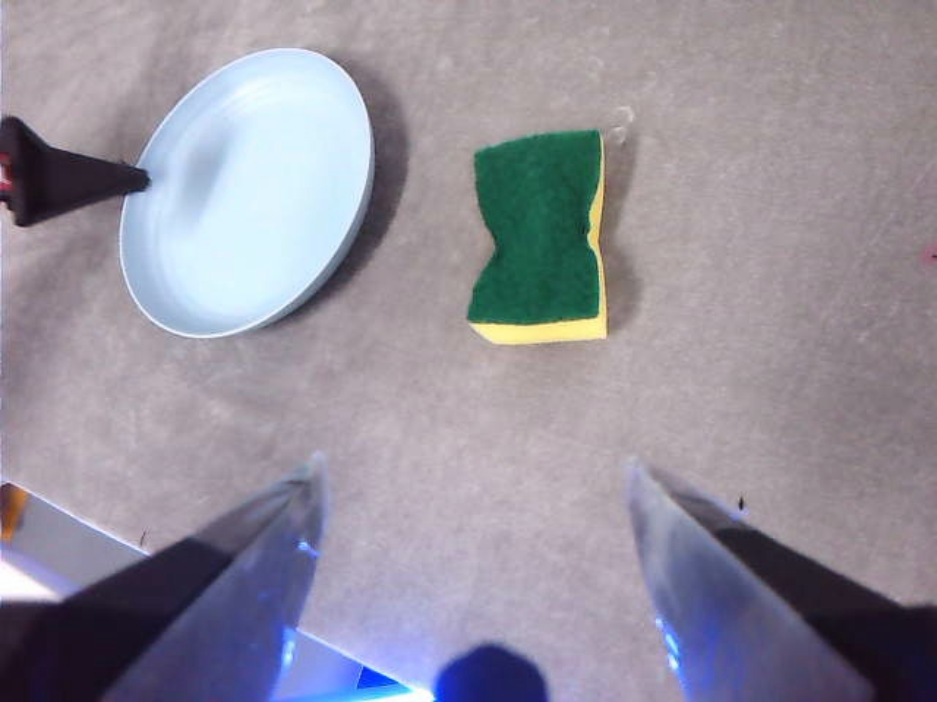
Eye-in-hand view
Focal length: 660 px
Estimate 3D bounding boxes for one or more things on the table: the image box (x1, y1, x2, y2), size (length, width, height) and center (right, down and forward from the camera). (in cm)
- green and yellow sponge: [467, 130, 608, 344]; [10.0, 6.6, 3.7]; [3.8, -5.4, 33.4] cm

